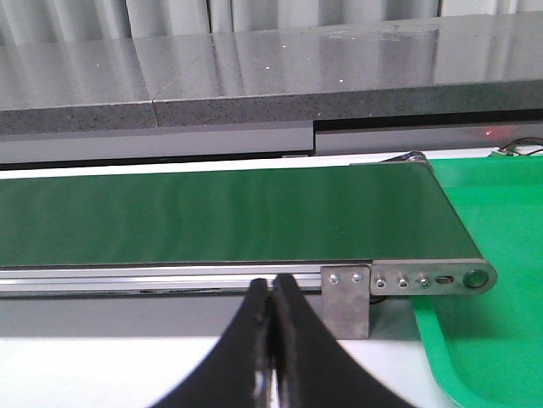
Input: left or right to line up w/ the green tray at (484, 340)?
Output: right
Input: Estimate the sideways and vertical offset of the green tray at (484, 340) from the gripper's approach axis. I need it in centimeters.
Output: right by 15.2 cm, down by 13.5 cm
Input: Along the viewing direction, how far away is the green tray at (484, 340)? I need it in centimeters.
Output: 30.5 cm
